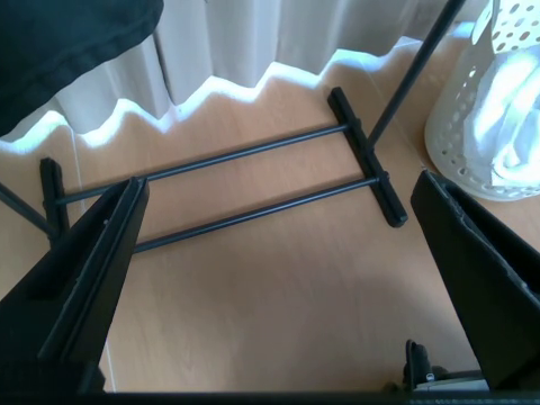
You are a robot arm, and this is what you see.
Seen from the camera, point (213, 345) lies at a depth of 29 inches.
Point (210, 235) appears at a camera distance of 33 inches.
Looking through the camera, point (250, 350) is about 29 inches away.
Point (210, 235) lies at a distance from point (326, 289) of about 11 inches.
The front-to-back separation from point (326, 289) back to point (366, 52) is 11 inches.
